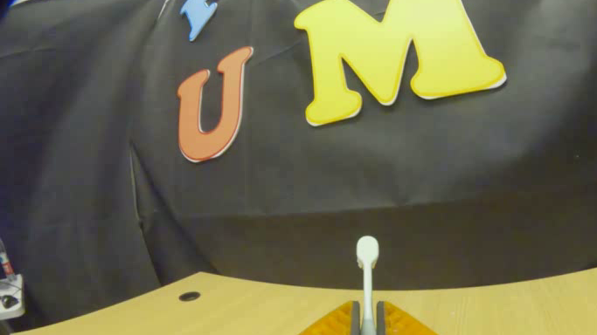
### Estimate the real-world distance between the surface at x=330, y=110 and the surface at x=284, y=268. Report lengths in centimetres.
roughly 35.7 cm

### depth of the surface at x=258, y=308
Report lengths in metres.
roughly 0.446 m

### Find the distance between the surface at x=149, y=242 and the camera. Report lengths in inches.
roughly 34.0 in

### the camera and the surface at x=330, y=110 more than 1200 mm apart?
no

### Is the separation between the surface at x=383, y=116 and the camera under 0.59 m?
yes

